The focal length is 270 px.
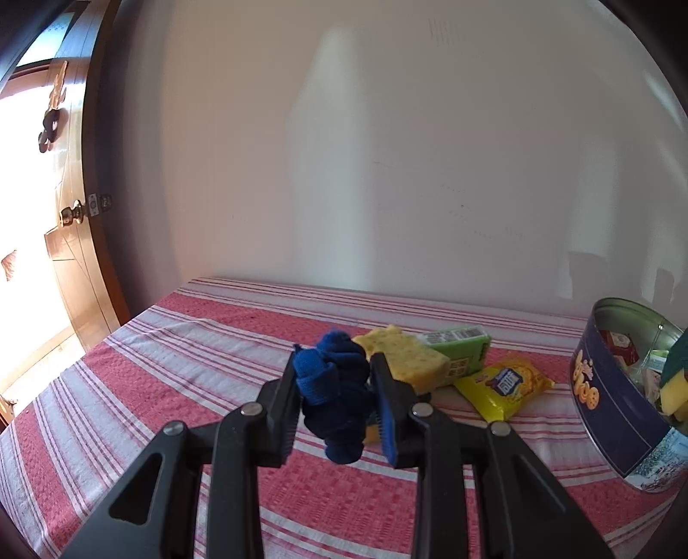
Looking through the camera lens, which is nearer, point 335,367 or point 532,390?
point 335,367

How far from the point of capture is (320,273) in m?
0.393

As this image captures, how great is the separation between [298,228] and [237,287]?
0.457 feet

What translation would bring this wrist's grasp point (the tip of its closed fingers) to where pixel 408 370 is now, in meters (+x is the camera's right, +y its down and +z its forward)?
(0.043, 0.011, 0.019)

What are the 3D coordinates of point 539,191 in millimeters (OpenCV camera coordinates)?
(251, -126, 235)

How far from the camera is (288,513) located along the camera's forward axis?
4.43 inches

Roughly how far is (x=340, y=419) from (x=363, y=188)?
29.1 cm

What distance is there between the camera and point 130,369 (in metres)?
0.220

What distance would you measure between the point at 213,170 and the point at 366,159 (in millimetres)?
258

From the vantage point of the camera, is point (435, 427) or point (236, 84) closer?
point (435, 427)

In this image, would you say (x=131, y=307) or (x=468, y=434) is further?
(x=131, y=307)

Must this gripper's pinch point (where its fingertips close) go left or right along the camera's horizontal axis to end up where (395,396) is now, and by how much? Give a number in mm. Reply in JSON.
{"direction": "right", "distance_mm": 21}

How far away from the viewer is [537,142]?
209 millimetres

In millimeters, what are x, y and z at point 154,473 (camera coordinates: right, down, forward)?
(-52, 52, 48)

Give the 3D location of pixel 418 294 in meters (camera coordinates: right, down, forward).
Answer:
(0.114, 0.002, 0.354)

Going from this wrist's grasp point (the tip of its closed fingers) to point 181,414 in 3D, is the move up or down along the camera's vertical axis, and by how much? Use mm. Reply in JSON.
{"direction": "down", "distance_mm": 67}

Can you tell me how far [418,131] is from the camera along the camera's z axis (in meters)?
0.262

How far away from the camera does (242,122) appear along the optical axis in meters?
0.322

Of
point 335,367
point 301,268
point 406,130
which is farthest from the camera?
point 301,268

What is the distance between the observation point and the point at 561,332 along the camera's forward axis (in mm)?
245

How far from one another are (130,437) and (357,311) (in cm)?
28.7

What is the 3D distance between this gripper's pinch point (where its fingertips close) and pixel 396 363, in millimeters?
47

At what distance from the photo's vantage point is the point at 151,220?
476mm

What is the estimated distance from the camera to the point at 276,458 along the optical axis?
6.6cm

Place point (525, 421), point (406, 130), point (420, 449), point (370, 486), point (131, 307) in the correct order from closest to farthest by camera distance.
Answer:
point (420, 449) → point (370, 486) → point (525, 421) → point (406, 130) → point (131, 307)

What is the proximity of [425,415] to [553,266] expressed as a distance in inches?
13.09

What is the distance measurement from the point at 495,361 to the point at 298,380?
0.218m
